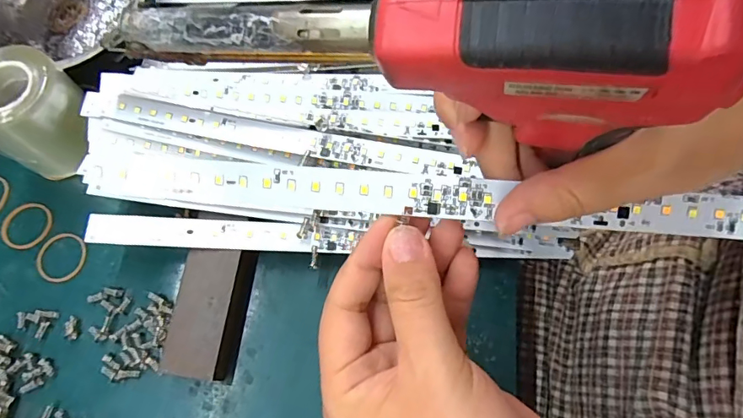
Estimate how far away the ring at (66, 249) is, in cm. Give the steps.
Opposite edges: (34, 258), (87, 258)
Physical size ≈ 3.4 cm
Size in pixels = 87 − 34 = 53 px
Focal length ≈ 470 px
Depth = focal length × physical size / size in pixels = 470 × 3.4 / 53 = 30.2 cm
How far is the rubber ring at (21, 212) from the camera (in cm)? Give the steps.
Opposite edges: (0, 226), (52, 226)
Physical size ≈ 3.5 cm
Size in pixels = 52 − 0 = 52 px
Depth = focal length × physical size / size in pixels = 470 × 3.5 / 52 = 31.6 cm
